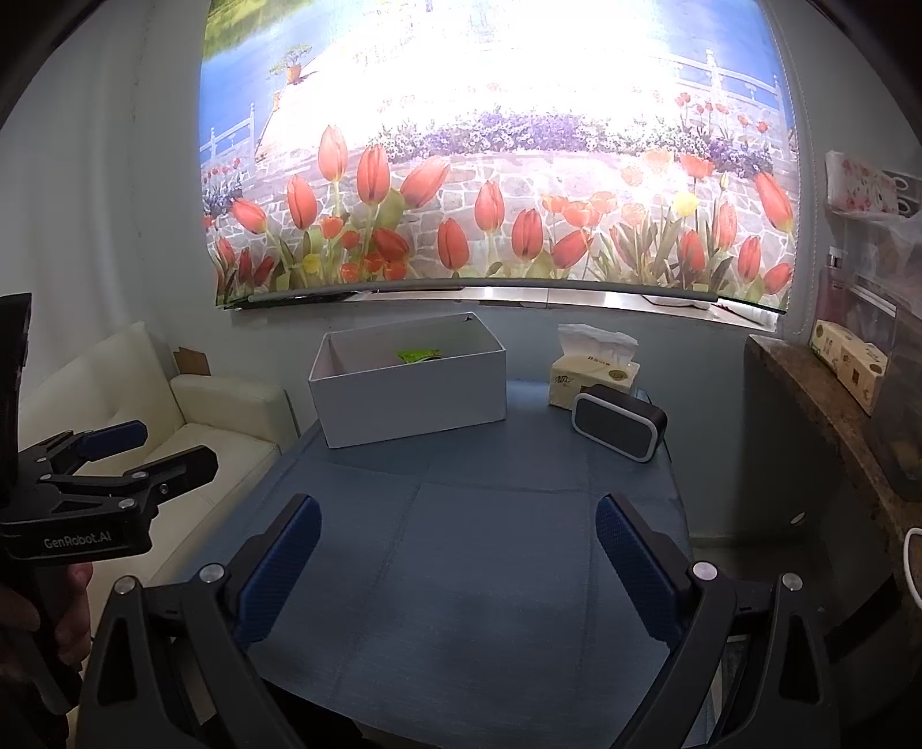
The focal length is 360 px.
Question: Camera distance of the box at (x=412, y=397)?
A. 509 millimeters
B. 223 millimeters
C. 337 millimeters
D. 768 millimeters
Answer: A

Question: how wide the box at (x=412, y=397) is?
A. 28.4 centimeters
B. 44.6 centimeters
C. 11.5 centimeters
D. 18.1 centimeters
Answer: A

